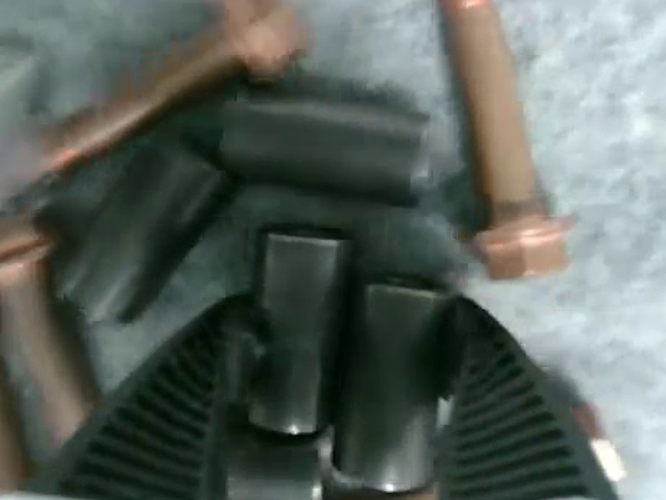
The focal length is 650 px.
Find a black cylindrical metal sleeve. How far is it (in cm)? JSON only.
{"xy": [390, 382], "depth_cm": 11.6}
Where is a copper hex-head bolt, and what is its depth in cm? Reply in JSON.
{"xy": [259, 33], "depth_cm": 11.7}
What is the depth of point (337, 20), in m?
0.12
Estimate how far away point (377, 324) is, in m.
0.12
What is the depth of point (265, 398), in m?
0.12
